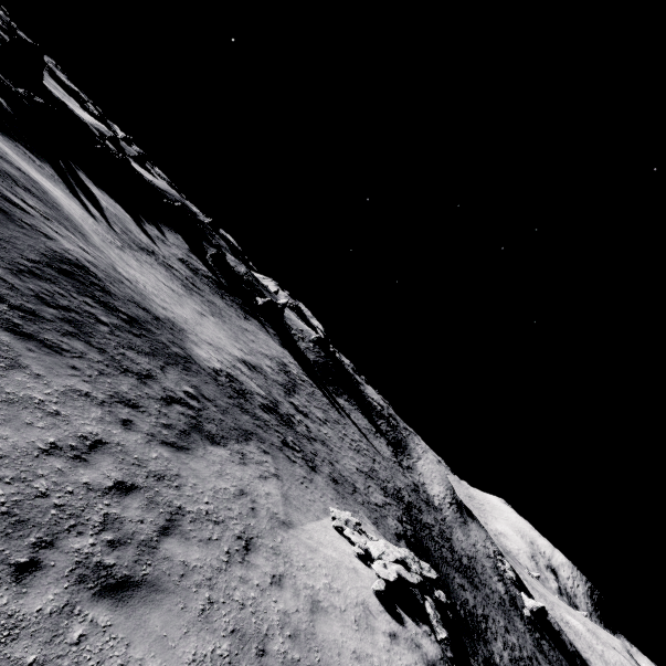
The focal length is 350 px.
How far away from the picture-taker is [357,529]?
14370 mm

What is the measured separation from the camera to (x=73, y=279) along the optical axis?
37.2ft

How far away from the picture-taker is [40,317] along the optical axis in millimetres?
8874

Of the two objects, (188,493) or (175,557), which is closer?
(175,557)

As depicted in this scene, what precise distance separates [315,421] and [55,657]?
2902 centimetres

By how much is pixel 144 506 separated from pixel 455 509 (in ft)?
205

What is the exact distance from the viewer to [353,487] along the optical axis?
26225mm

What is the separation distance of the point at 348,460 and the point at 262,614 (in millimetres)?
26326

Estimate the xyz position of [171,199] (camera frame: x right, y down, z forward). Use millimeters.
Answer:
(-26593, -21955, 59059)

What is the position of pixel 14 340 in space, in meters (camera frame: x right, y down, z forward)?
(-6.70, 0.17, 7.56)

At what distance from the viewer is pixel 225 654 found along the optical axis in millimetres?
5747

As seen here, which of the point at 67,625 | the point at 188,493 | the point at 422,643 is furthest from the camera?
the point at 422,643

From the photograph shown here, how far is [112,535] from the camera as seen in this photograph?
19.3 feet

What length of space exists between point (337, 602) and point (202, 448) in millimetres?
5497

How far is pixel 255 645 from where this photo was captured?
6318 millimetres

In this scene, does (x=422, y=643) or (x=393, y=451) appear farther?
(x=393, y=451)

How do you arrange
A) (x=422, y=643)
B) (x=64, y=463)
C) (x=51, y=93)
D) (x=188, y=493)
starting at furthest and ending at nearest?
1. (x=51, y=93)
2. (x=422, y=643)
3. (x=188, y=493)
4. (x=64, y=463)

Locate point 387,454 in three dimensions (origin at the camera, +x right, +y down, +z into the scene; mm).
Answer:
(8381, 18891, 54351)

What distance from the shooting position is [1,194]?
1145 cm

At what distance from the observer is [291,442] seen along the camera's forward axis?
1933 centimetres

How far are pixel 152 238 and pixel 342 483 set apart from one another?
3194 centimetres

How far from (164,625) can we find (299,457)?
1331 centimetres

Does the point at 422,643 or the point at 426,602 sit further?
the point at 426,602
